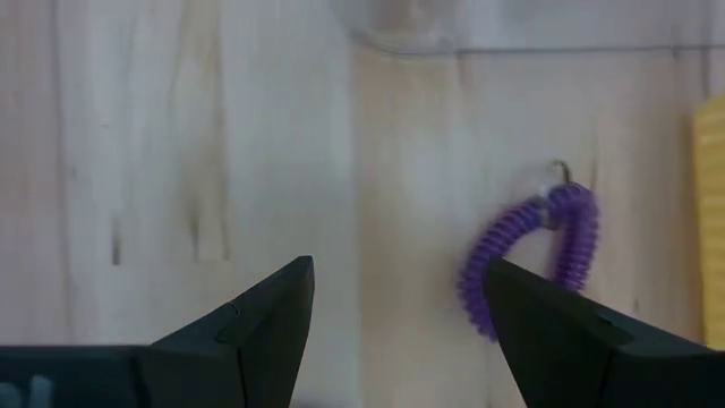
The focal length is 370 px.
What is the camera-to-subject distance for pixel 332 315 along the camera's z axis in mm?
125

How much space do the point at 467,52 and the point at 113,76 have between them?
12.0cm

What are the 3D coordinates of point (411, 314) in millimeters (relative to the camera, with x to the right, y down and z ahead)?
(16, 37, 126)

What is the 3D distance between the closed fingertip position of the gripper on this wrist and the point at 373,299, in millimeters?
22

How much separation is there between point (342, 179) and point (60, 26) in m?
0.107

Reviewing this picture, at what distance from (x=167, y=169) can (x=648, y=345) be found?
13.3 cm

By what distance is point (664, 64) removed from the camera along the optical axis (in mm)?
131

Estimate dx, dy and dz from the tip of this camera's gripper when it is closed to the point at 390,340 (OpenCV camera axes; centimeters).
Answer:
(-0.2, 2.7, 1.6)

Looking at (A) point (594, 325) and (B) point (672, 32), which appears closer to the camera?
(A) point (594, 325)

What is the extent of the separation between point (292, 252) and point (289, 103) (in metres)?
0.050

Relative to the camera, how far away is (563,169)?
0.423ft

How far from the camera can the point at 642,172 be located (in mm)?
130

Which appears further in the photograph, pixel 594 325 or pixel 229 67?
pixel 229 67

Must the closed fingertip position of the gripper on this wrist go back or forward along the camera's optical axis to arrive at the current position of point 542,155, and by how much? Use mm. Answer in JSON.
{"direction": "forward", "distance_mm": 20}

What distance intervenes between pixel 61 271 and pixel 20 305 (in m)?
0.017

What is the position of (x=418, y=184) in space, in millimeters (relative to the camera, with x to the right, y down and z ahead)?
(19, -8, 127)

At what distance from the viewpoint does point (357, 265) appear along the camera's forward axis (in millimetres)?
125

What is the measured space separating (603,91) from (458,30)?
5.6 centimetres

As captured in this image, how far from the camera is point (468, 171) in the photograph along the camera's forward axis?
0.128 metres

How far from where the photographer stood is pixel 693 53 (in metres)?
0.131

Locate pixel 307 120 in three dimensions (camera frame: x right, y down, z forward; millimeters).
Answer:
(-19, -29, 125)

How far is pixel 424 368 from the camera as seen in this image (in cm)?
12.6

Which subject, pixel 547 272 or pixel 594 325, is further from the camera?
pixel 547 272

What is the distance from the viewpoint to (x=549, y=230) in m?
0.128

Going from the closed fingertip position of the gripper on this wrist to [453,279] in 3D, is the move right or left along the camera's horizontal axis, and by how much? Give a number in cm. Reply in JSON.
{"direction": "right", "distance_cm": 2.0}
